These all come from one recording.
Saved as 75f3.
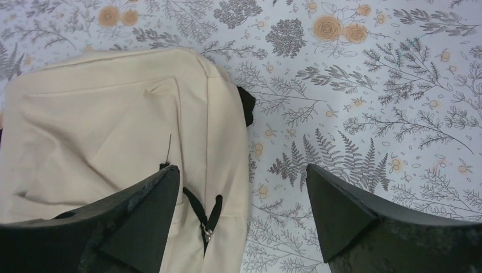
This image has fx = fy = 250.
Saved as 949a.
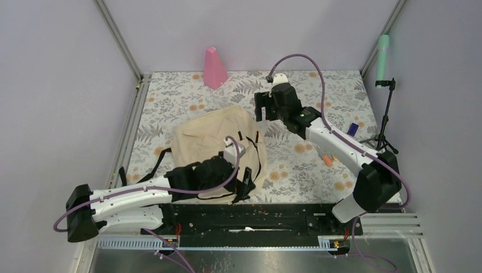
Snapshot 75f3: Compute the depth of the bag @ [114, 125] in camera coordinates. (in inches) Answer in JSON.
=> {"estimate_in": 11.7}
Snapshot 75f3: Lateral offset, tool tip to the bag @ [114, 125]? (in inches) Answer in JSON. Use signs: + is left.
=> {"left_in": 6.2}
